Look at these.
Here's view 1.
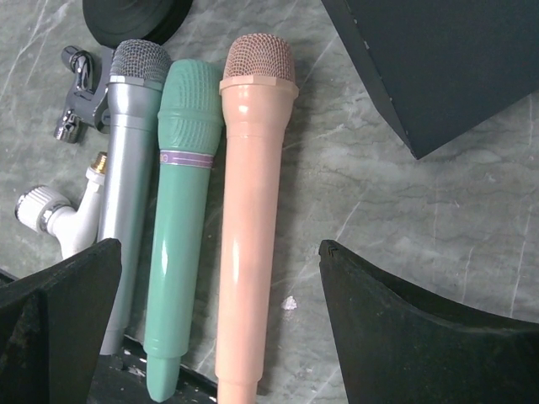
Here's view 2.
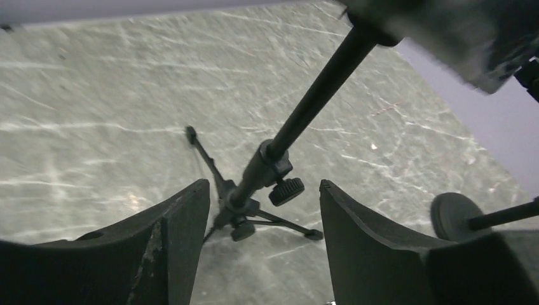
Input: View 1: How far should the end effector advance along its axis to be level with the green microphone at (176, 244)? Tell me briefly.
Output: Approximately 5.3 centimetres.
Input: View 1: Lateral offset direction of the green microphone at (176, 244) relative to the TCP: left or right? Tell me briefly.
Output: Left, that's it.
